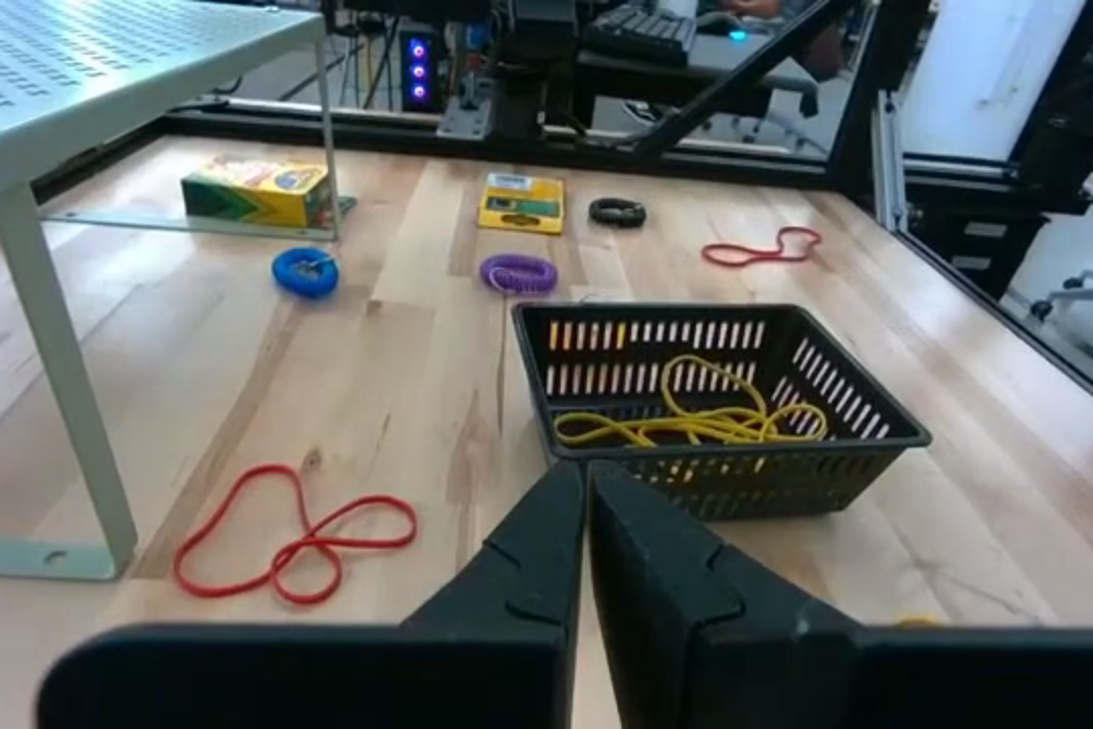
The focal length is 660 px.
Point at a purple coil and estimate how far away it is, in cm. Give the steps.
Position in the image: (517, 274)
Opposite edges: (480, 275), (557, 275)
Apparent size = 557 - 480 = 77 px
Physical size ~ 5.5 cm
Depth = focal length * physical size / apparent size = 660 * 5.5 / 77 = 47.1 cm
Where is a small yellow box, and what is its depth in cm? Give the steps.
Position in the image: (251, 191)
Opposite edges: (182, 186), (328, 196)
Apparent size = sqrt((328 - 182)**2 + (196 - 186)**2) = 146 px
Physical size ~ 11.0 cm
Depth = focal length * physical size / apparent size = 660 * 11.0 / 146 = 49.7 cm
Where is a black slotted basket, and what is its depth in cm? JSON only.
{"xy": [598, 347], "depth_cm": 33.5}
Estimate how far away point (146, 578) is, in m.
0.237
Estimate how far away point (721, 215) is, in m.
0.632
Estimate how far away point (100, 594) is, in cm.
23.0
